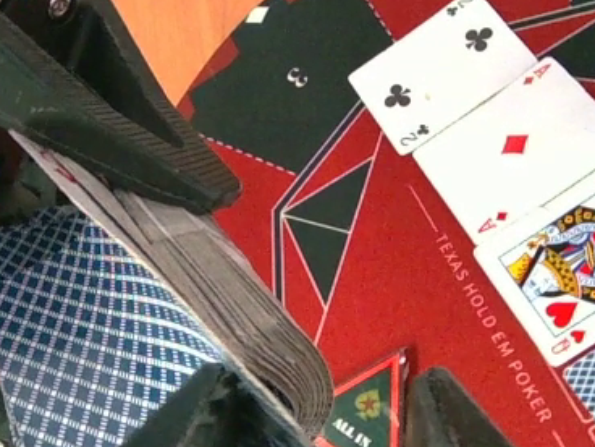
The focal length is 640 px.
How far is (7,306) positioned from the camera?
0.129 meters

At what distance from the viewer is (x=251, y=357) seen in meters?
0.093

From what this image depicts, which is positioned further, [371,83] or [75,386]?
[371,83]

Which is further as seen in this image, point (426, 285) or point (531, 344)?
point (426, 285)

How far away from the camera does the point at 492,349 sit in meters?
0.284

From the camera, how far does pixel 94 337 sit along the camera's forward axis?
0.117m

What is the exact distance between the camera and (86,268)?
0.130m

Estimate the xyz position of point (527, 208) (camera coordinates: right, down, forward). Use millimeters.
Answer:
(108, -7, 293)

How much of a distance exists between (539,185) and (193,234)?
0.731 feet

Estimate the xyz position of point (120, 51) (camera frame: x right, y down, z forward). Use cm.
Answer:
(-4.2, -4.1, 15.1)

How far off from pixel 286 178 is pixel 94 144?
9.21 inches

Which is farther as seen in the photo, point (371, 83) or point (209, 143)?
point (209, 143)

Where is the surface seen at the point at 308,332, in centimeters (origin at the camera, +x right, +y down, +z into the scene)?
(0.6, 5.4, 32.1)

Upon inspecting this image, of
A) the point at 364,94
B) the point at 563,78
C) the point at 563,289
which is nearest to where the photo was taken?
the point at 563,289

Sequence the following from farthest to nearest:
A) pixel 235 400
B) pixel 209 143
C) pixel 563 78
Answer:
pixel 209 143, pixel 563 78, pixel 235 400

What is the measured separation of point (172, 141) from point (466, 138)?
8.30 inches

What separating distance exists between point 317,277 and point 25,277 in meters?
0.205

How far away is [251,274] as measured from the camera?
0.111 metres

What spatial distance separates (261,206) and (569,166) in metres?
0.161

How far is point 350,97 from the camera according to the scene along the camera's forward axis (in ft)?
1.150

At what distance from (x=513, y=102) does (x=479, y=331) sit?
114mm

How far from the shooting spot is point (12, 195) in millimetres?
180

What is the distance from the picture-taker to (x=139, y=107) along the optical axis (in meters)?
0.146
